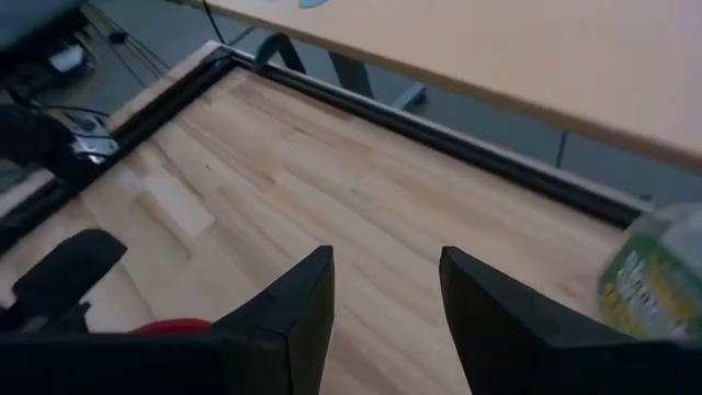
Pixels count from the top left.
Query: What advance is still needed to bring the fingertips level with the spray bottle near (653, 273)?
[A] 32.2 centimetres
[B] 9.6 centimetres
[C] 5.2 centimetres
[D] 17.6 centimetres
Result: B
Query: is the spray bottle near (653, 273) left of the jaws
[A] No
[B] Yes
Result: A
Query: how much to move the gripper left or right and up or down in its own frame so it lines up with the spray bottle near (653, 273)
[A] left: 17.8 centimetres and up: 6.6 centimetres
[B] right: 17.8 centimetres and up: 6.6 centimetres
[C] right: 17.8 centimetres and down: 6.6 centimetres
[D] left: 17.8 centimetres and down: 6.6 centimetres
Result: C
